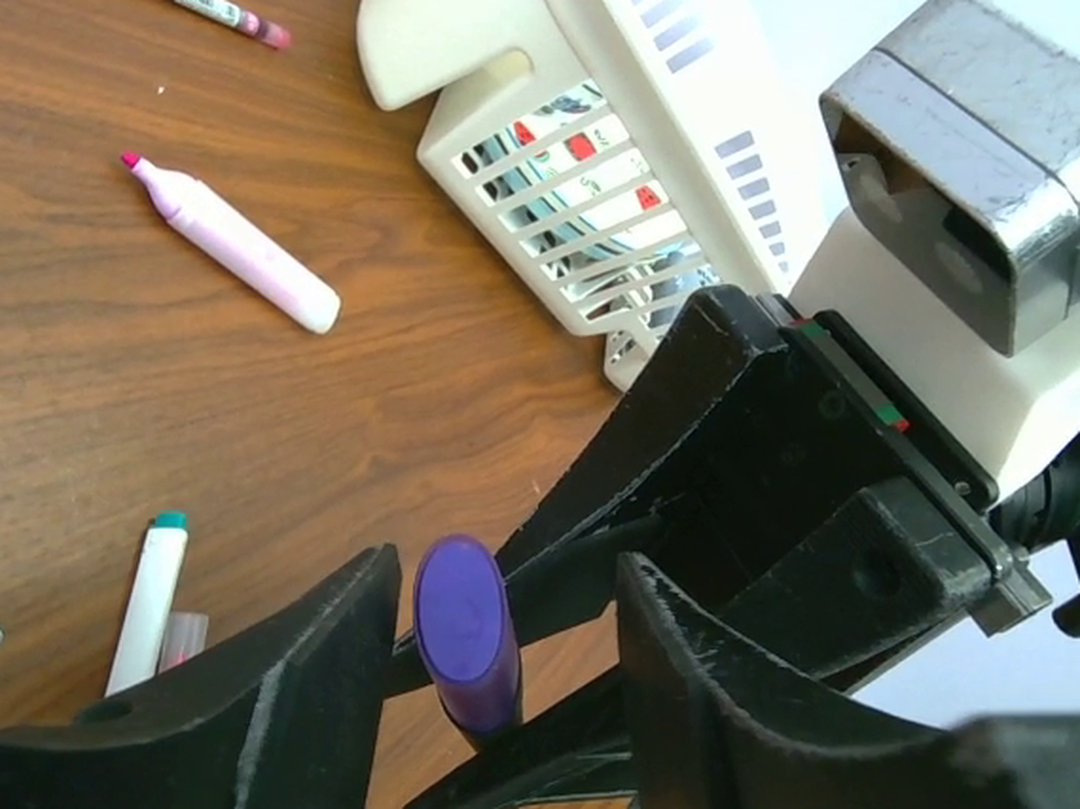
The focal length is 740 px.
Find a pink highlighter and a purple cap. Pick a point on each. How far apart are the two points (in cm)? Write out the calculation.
Pink highlighter: pixel (186, 203), depth ≈ 28.9 cm
Purple cap: pixel (461, 603), depth ≈ 12.5 cm
Gap across the image ≈ 17.7 cm
Depth gap = 28.9 − 12.5 = 16.4 cm
Total distance = √(gap across the image² + depth gap²) = √(17.7² + 16.4²) = 24.1 cm
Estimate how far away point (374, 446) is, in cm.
35.8
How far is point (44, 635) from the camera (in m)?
0.224
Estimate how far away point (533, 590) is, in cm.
17.0
